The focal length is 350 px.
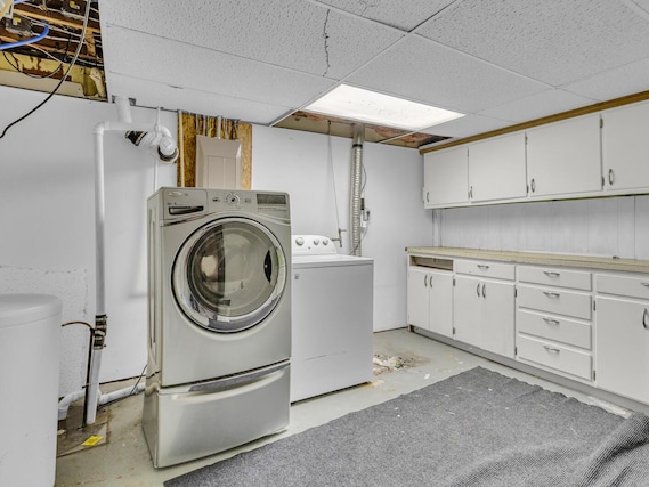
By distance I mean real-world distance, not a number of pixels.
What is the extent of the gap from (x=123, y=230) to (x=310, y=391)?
185 centimetres

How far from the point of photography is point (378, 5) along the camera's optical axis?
5.03ft

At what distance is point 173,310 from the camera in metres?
1.80

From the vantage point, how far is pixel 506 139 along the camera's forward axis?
3.33m

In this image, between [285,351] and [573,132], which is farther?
[573,132]

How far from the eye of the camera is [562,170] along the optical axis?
2.91 meters

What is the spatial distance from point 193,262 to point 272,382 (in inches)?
32.5

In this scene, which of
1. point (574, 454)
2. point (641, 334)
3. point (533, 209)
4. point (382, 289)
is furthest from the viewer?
point (382, 289)

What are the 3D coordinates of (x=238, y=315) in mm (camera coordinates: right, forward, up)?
(-475, 1989, -401)

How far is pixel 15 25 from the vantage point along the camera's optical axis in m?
1.99

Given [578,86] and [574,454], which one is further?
[578,86]

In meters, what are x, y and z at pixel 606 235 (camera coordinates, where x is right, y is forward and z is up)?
(2.36, 2.92, 0.07)

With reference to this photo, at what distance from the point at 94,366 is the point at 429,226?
3.65 metres

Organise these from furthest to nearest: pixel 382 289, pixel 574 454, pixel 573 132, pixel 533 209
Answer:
pixel 382 289
pixel 533 209
pixel 573 132
pixel 574 454

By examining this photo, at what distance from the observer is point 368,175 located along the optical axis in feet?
13.0

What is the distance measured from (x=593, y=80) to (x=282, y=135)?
243 cm

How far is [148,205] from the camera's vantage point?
225cm

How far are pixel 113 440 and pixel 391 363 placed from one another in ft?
6.97

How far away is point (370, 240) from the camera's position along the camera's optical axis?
397 cm

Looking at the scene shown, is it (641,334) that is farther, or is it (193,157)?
(193,157)

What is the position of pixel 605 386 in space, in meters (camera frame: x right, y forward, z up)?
(1.95, 2.42, -0.99)

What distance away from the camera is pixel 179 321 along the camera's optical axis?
181cm

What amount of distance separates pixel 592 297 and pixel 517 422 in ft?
3.51
